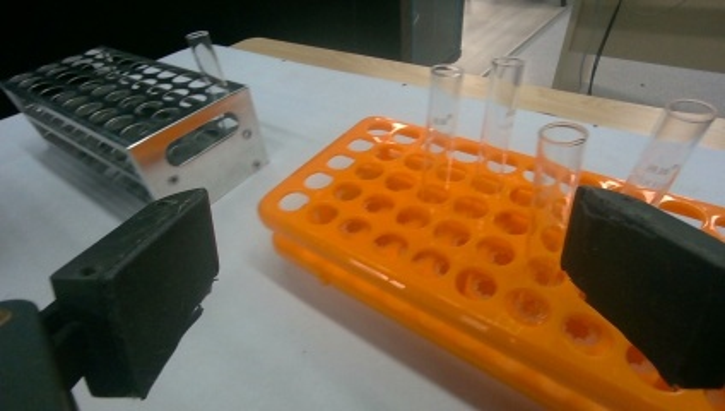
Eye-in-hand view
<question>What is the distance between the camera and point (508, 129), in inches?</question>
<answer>7.5</answer>
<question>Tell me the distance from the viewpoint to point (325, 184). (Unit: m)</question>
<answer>0.248</answer>
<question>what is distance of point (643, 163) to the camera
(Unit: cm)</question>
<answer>15.1</answer>
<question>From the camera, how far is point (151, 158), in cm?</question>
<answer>24.7</answer>
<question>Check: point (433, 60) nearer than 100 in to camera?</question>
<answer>yes</answer>
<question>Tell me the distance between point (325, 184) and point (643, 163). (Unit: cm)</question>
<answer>17.0</answer>
